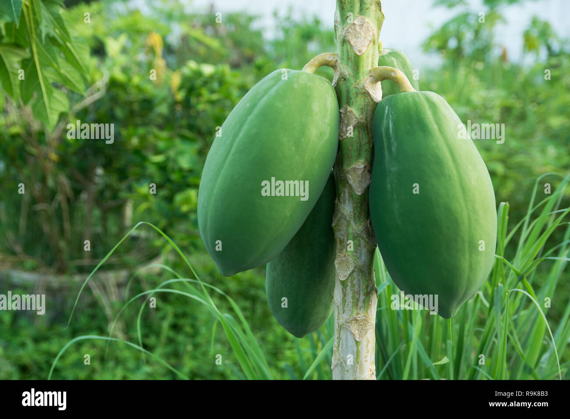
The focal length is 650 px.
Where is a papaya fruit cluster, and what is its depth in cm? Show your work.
Position in the image: (300, 194)
Edges: (202, 178), (494, 210)
Size in the image = √((494 − 202)² + (210 − 178)²) = 294 px
Actual size ≈ 28.9 cm
Distance = focal length × actual size / size in the image = 650 × 28.9 / 294 = 63.9 cm
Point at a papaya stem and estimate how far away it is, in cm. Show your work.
Position in the image: (392, 76)
Edges: (372, 68), (414, 89)
Size in the image = √((414 − 372)² + (89 − 68)²) = 47 px
Actual size ≈ 4.9 cm
Distance = focal length × actual size / size in the image = 650 × 4.9 / 47 = 67.8 cm
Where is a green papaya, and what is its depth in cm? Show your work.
Position in the image: (431, 201)
Edges: (408, 93), (453, 314)
Size in the image = √((453 − 408)² + (314 − 93)²) = 226 px
Actual size ≈ 22.1 cm
Distance = focal length × actual size / size in the image = 650 × 22.1 / 226 = 63.6 cm
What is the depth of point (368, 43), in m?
0.684
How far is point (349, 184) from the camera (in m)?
0.683
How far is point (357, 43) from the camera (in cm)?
68.0
